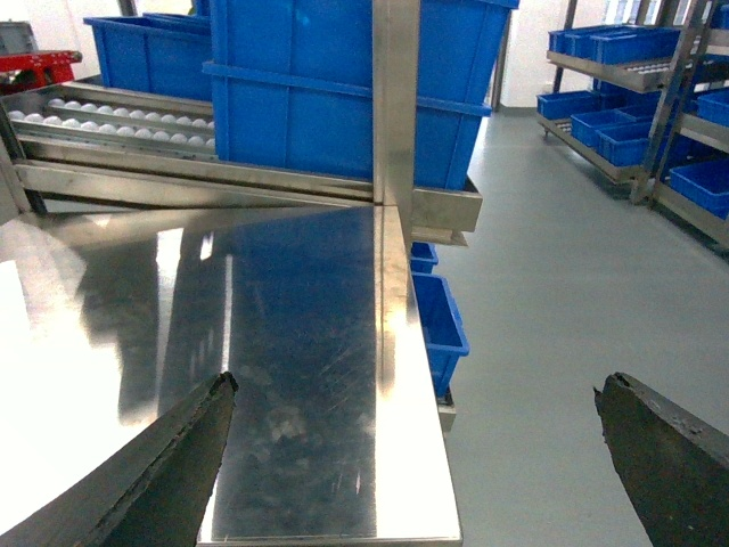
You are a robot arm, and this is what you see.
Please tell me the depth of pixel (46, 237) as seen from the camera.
66.5cm.

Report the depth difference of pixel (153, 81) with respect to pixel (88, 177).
43.2cm.

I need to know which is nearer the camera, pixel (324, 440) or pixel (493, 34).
Pixel (324, 440).

